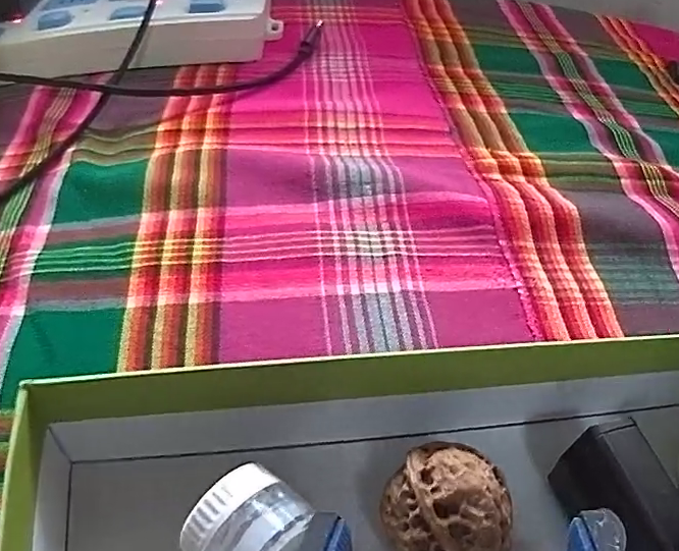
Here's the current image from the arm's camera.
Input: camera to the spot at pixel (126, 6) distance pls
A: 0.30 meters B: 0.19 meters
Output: A: 0.30 meters
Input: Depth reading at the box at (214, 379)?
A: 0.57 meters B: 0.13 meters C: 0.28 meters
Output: B: 0.13 meters
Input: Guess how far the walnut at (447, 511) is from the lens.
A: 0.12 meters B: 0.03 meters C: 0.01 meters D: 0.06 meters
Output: A: 0.12 meters
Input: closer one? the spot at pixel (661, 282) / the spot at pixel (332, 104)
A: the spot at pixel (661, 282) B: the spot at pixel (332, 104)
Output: A: the spot at pixel (661, 282)
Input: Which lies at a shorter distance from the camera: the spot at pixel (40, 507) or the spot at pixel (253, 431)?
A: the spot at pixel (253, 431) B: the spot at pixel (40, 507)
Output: B: the spot at pixel (40, 507)
